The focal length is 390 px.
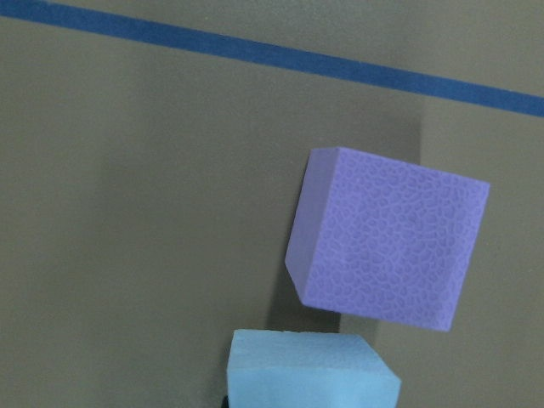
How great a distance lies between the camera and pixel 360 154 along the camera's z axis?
14.2cm

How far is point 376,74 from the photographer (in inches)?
7.77

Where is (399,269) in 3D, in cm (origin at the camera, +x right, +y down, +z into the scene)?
(4.8, 2.5, 14.9)

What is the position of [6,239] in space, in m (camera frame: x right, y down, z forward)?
(-0.131, 0.018, 0.193)

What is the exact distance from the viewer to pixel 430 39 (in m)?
0.197

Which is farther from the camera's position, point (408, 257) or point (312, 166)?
point (312, 166)

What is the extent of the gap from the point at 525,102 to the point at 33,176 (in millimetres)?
253

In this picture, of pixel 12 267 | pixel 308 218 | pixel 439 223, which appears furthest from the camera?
pixel 12 267

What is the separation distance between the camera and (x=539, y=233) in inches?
8.57

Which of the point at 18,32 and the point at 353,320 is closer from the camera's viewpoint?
the point at 18,32

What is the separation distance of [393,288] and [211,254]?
0.310ft

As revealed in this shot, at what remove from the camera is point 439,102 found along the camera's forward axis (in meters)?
0.202

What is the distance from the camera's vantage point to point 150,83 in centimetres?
18.9

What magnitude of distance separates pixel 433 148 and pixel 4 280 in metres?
0.229

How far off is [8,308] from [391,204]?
193mm

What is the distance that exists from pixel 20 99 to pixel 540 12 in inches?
10.30

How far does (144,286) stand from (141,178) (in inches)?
2.20

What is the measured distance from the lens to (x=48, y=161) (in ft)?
0.623

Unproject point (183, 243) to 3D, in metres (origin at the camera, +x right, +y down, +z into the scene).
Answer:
(-0.046, 0.021, 0.201)

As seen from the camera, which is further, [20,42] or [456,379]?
[456,379]

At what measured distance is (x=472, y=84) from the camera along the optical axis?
0.664ft

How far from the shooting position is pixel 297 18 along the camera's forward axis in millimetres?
191

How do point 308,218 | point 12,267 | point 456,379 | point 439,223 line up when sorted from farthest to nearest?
point 456,379 > point 12,267 > point 308,218 > point 439,223
